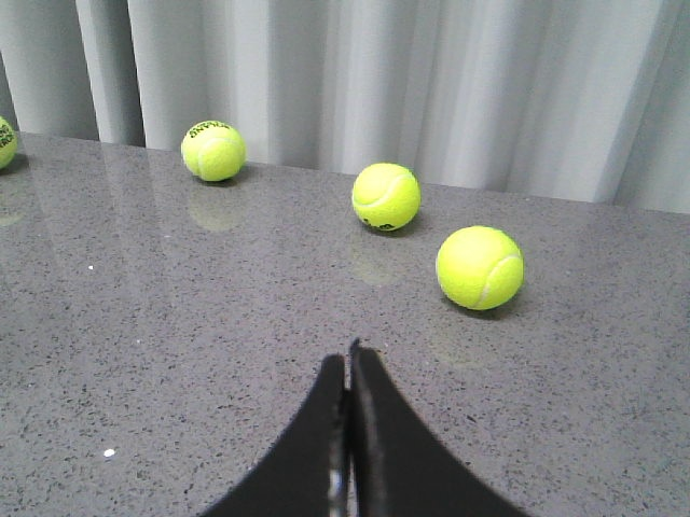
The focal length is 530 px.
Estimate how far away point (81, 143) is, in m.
0.68
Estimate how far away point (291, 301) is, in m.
0.42
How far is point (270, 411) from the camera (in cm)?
32.7
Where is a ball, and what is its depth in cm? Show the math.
Pixel: (480, 264)
Edge pixels: (436, 268), (523, 268)
Size in pixels = 523 - 436 = 87 px
Real size ≈ 6.5 cm
Depth = focal length × real size / size in pixels = 530 × 6.5 / 87 = 39.6 cm
